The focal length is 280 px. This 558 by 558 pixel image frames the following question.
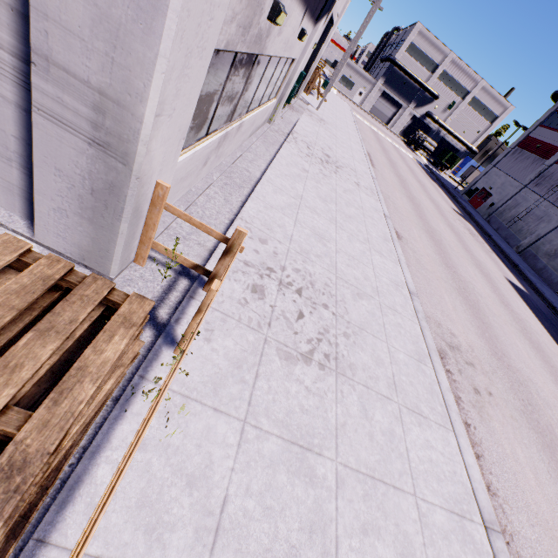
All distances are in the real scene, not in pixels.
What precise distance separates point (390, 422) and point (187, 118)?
4848 mm

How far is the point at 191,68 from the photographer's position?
97.2 inches

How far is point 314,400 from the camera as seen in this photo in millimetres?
3746

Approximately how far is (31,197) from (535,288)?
27.7m

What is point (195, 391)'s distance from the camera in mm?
3023

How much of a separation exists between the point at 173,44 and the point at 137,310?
6.36 feet

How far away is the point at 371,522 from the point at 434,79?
70817 millimetres

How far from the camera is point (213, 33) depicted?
2.50 m

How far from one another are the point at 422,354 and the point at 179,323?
16.7 ft

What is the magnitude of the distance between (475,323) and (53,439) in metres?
11.5

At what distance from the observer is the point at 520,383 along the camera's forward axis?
8266mm

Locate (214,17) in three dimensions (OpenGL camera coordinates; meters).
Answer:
(-0.55, 2.22, -2.36)

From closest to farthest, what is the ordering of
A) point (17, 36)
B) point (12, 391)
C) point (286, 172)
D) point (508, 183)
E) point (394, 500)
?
1. point (12, 391)
2. point (17, 36)
3. point (394, 500)
4. point (286, 172)
5. point (508, 183)

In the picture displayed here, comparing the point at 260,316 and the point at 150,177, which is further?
the point at 260,316

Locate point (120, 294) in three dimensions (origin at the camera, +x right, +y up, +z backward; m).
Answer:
(-1.18, -0.11, -2.07)

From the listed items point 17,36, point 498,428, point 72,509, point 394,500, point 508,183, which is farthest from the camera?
point 508,183

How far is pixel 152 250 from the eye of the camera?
13.8ft

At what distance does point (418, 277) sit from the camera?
9703 millimetres

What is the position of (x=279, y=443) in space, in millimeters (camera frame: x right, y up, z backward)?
(5, -1842, -3127)

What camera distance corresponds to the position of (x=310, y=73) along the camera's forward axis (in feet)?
64.4

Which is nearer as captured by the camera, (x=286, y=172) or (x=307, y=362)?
(x=307, y=362)

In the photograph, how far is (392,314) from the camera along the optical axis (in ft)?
21.1

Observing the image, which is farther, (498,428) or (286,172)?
(286,172)
